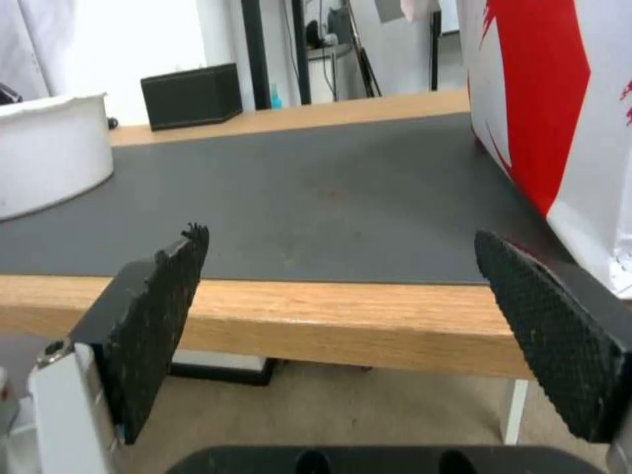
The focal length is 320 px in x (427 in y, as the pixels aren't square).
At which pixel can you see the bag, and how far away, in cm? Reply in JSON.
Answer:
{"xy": [560, 98], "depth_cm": 17.5}

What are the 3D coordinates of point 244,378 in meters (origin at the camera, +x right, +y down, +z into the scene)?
(-0.281, 0.407, 1.221)

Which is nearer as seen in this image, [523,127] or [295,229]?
[523,127]

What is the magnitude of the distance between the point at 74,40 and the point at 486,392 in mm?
1518

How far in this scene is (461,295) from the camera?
212 mm

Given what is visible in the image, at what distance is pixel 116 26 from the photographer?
2.904 feet

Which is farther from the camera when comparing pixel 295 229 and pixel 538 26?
pixel 295 229

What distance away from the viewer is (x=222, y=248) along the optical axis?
0.937 ft

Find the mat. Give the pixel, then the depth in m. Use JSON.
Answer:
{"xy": [316, 191], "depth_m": 0.360}

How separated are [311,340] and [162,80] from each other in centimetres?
73.7

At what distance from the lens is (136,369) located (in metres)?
0.08

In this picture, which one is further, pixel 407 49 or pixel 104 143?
pixel 407 49

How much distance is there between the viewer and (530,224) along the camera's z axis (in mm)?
256

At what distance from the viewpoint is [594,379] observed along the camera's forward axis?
0.241 feet

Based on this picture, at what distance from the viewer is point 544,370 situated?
0.297ft

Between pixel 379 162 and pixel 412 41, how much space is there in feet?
8.94

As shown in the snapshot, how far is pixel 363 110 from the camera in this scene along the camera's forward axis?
27.13 inches

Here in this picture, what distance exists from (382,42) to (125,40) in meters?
2.37

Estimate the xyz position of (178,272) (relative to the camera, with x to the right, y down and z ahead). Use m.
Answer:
(-0.046, 0.009, 0.106)
